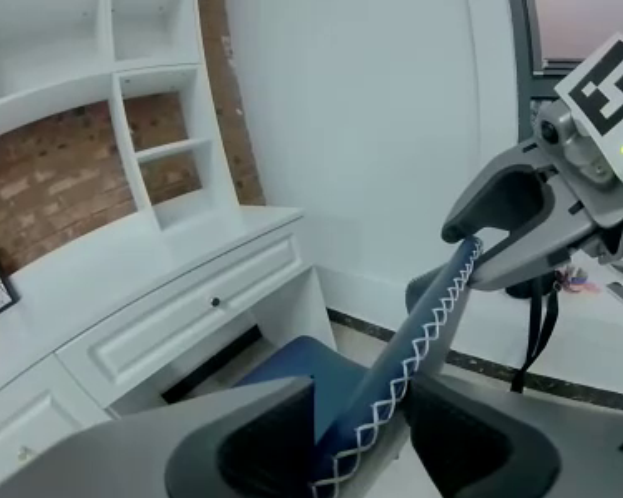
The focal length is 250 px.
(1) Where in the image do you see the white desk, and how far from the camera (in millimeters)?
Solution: (148,276), 464mm
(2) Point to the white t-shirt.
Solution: can't see any white t-shirt
